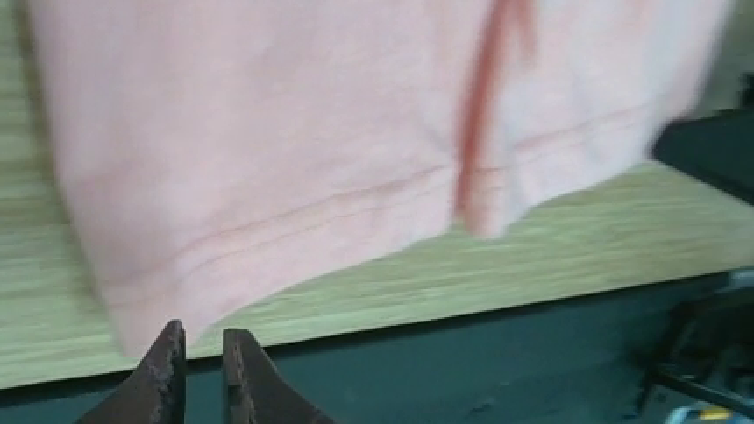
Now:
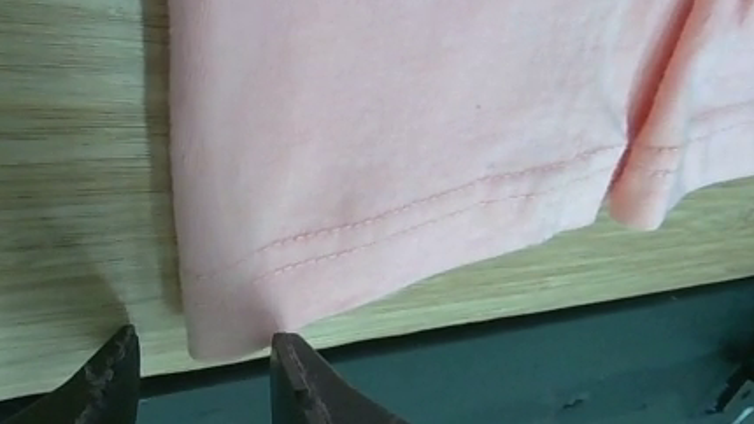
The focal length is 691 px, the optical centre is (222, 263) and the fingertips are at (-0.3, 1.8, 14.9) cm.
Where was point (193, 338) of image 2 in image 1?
[120, 341]
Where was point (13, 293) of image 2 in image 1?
out of view
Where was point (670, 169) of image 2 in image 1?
[500, 186]
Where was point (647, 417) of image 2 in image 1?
[559, 421]
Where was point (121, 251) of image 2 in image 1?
[29, 271]
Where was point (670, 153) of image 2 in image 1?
[497, 173]
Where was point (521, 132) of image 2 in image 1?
[359, 157]
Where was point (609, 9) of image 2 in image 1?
[411, 59]
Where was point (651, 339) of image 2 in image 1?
[546, 346]
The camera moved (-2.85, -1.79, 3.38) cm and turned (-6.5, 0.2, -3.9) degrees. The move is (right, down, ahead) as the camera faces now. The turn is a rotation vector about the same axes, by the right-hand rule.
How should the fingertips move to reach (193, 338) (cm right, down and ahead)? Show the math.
Same point in image 1: (120, 341)
Lens distortion: small
Without the rotation = (120, 341) rotated by (6.5, -0.2, 3.9) degrees = (116, 255)
Parallax in y = 255 - 338 = -83 px
Pixels from centre = 255 - 263 = -8 px
Depth = (focal length * move down - pixels from centre * move ahead) / parallax = (691 * (-1.79) - (-8) * 3.38) / (-83) = (-1236.89 - (-27.04)) / (-83) = -1209.85 / (-83) = 14.6 cm
Right of the camera = (x - centre x) * depth / focal length = (193 - 222) * 14.6 / 691 = -0.6 cm
Down from the camera = (y - centre y) * depth / focal length = (338 - 263) * 14.6 / 691 = 1.6 cm
Offset = (right, down, depth) - fingertips = (-0.6, 1.6, 14.6) - (-0.3, 1.8, 14.9) = (-0.3, -0.2, -0.3) cm
Between the fingers? yes
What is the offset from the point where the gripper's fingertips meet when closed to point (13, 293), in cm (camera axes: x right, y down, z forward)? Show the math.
Same point in image 1: out of view, so can't triangulate
Depth: about 13.0 cm
Right of the camera = (x - centre x) * depth / focal length = (13 - 222) * 13.0 / 691 = -3.9 cm
Down from the camera = (y - centre y) * depth / focal length = (293 - 263) * 13.0 / 691 = 0.6 cm
Offset = (right, down, depth) - fingertips = (-3.9, 0.6, 13.0) - (-0.3, 1.8, 14.9) = (-3.6, -1.2, -1.9) cm
Between the fingers? no
